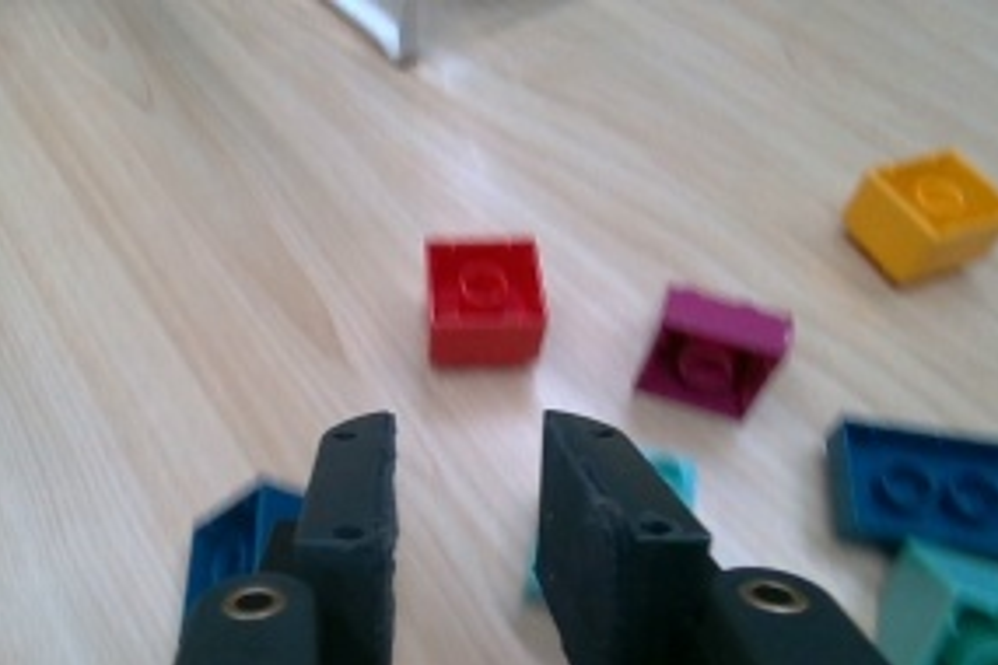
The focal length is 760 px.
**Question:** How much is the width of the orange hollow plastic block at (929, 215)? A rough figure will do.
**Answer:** 40 millimetres

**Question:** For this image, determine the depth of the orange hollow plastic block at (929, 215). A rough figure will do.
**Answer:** 228 millimetres

